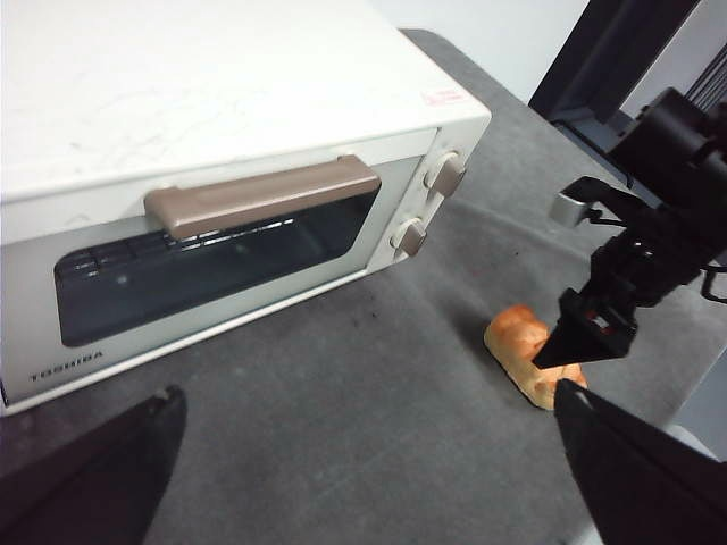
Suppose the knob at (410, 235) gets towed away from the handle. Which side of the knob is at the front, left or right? right
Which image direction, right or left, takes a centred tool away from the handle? right
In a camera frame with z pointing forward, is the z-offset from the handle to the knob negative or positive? positive
